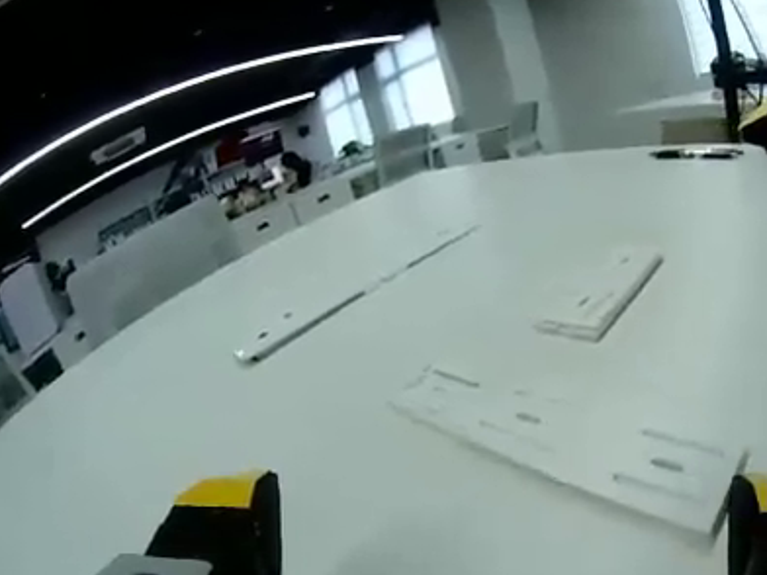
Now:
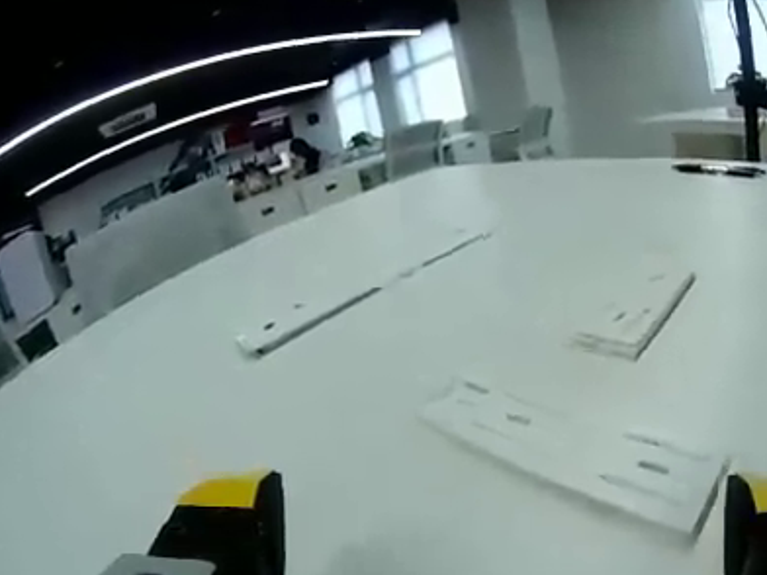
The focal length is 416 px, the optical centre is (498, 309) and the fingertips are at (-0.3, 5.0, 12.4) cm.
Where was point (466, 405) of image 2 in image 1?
[444, 394]
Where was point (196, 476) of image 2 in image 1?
[193, 478]
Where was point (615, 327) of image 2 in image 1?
[578, 312]
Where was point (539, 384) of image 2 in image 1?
[507, 370]
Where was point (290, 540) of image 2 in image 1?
[287, 541]
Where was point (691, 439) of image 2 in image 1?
[660, 420]
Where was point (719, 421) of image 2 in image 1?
[687, 401]
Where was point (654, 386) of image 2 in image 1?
[618, 368]
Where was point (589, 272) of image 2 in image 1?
[561, 262]
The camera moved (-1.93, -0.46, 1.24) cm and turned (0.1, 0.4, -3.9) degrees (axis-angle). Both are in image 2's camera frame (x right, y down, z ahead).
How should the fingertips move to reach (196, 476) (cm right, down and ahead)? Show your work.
In image 1: (193, 478)
Lens distortion: too large to triangulate
Depth by eye ≈ 16.6 cm
Right of the camera ≈ -16.3 cm
Down from the camera ≈ 9.0 cm
Offset = (right, down, depth) - fingertips = (-16.3, 9.0, 16.6) - (-0.3, 5.0, 12.4) = (-16.0, 4.0, 4.2) cm
Is that point where the fingertips would close? no
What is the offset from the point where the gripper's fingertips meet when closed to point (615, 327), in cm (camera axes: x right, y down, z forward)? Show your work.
In image 1: (578, 312)
Lens distortion: small
Corrected for the turn = (578, 312) rotated by (-0.1, -0.4, 3.9) degrees = (575, 318)
Shift in x = 575 - 615 = -40 px
Pixels from centre = 575 - 498 = 77 px
Depth = (focal length × move right - pixels from centre × move ahead) / shift = (416 × (-1.93) - 77 × 1.24) / (-40) = (-802.88 - 95.48) / (-40) = -898.36 / (-40) = 22.5 cm
Right of the camera ≈ 6.5 cm
Down from the camera ≈ 1.0 cm
Offset = (right, down, depth) - fingertips = (6.5, 1.0, 22.5) - (-0.3, 5.0, 12.4) = (6.8, -4.0, 10.1) cm
Is that point where the fingertips would close? no
